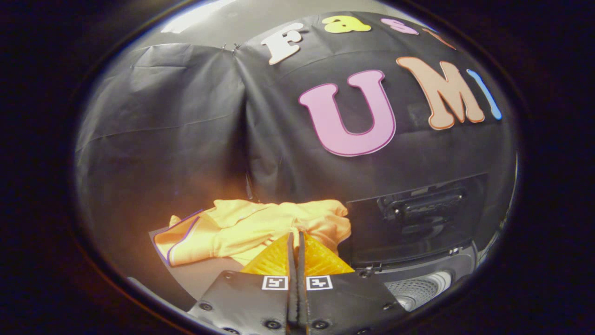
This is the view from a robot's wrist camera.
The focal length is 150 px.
Which is the far one, point (366, 113) or point (245, 169)? -> point (245, 169)
Which is the far one, point (180, 163) or point (225, 181)? -> point (225, 181)
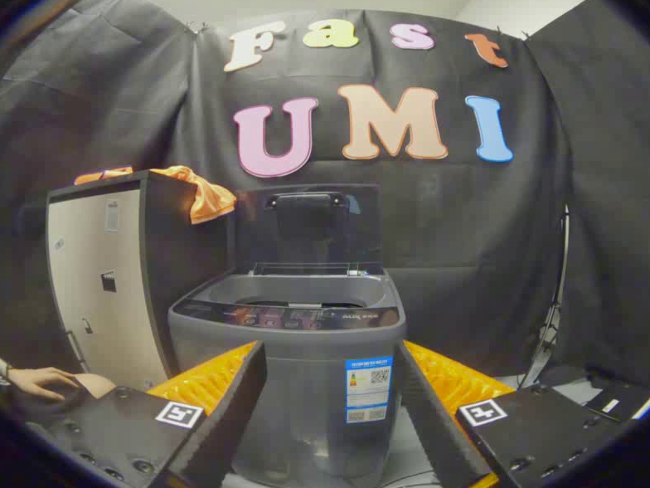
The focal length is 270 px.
Which is the far one, point (453, 329) or the label at (367, 387)? -> point (453, 329)
Which is the far one, point (555, 315) or point (540, 184)? -> point (555, 315)
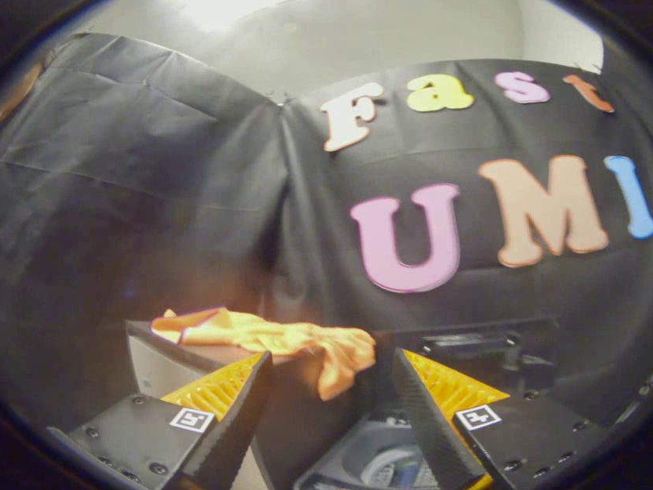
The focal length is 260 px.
Which is the far one, point (400, 432) or point (263, 248)? -> point (263, 248)
Which is the far one, point (194, 85) or point (513, 175)? -> point (194, 85)
